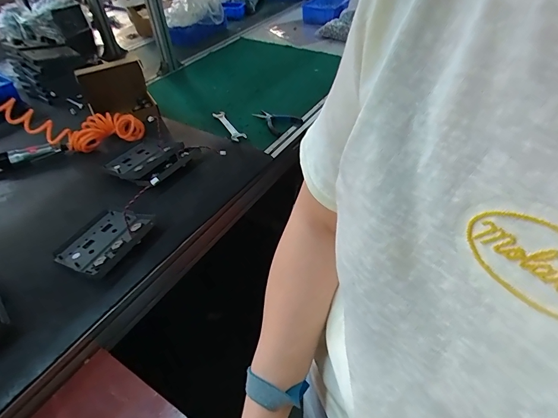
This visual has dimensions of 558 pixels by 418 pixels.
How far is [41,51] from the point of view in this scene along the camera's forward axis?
1.138m

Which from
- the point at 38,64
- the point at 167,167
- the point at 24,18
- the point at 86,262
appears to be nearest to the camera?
the point at 86,262

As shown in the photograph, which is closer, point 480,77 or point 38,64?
point 480,77

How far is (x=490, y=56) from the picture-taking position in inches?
6.26

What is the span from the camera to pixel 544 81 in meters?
0.145

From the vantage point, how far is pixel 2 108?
0.781 meters

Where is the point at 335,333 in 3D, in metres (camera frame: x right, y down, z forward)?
(0.054, 0.119, 0.330)

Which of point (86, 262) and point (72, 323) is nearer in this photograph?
point (72, 323)

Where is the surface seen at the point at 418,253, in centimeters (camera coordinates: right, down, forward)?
(7.5, 2.4, 18.8)

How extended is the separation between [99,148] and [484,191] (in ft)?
3.214

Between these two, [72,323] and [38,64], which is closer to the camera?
[72,323]

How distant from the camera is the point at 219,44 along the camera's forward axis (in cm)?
159.8

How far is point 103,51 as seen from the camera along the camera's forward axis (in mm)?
1654

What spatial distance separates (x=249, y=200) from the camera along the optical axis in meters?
0.864

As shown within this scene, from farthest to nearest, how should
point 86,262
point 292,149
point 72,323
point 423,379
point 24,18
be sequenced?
1. point 24,18
2. point 292,149
3. point 86,262
4. point 72,323
5. point 423,379

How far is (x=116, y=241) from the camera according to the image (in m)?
0.664

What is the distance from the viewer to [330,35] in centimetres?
153.2

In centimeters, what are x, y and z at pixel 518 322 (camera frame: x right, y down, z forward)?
(10.9, 5.2, 15.8)

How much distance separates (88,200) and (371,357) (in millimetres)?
791

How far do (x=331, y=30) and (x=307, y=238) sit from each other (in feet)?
4.720

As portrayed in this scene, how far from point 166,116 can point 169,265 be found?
557mm

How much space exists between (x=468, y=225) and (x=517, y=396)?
0.256 feet

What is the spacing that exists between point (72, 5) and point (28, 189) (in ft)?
3.704
